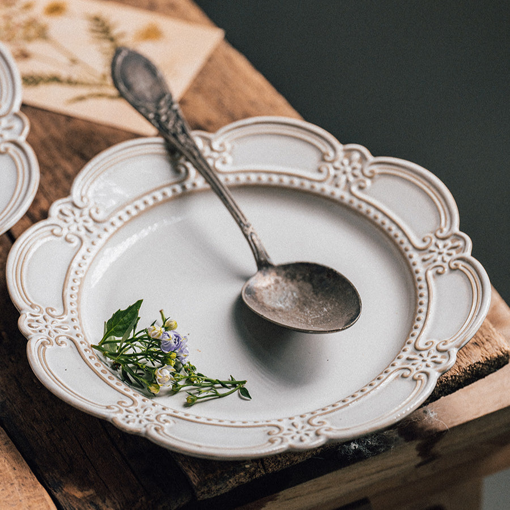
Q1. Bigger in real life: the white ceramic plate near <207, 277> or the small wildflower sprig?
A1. The white ceramic plate

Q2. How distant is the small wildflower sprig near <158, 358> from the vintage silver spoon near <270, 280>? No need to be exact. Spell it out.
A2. Seventy millimetres

